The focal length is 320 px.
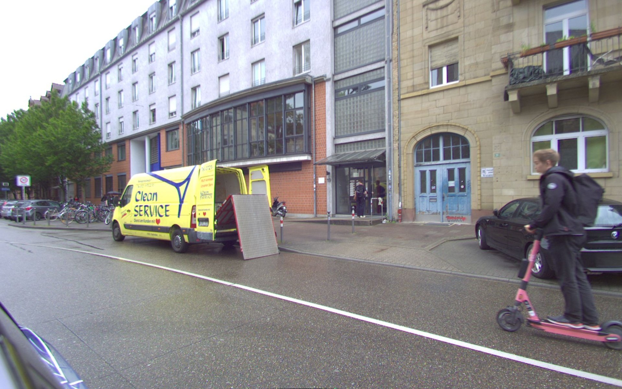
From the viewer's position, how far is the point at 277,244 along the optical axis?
29.2ft

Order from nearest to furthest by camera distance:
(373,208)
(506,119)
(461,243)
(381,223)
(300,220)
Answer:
(461,243), (506,119), (381,223), (373,208), (300,220)

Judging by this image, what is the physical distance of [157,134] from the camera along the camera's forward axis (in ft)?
97.6

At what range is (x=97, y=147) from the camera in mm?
31995

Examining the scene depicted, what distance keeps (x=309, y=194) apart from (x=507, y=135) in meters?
9.58

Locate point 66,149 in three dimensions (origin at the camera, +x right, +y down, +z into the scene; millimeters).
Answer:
(-21776, -3843, 29332)

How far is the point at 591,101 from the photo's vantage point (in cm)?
991

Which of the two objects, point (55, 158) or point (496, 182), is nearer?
point (496, 182)

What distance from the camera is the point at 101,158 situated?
107ft

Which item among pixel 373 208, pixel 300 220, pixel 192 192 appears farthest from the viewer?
pixel 300 220

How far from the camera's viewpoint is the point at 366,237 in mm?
10718

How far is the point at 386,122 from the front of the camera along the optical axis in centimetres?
1469

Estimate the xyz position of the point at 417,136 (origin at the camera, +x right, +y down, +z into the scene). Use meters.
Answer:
(4.76, -2.34, 13.78)

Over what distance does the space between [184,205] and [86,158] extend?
28.2 metres

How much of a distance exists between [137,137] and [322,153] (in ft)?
75.7

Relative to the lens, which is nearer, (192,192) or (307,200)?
(192,192)

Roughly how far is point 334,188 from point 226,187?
292 inches

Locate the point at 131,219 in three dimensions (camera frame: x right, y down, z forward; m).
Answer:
(-5.99, 0.86, 11.06)

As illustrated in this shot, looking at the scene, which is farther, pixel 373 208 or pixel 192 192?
pixel 373 208

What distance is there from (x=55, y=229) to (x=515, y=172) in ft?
69.8

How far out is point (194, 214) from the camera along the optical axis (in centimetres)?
881

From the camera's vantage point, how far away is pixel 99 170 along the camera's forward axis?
3172cm

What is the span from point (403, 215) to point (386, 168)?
2167 mm
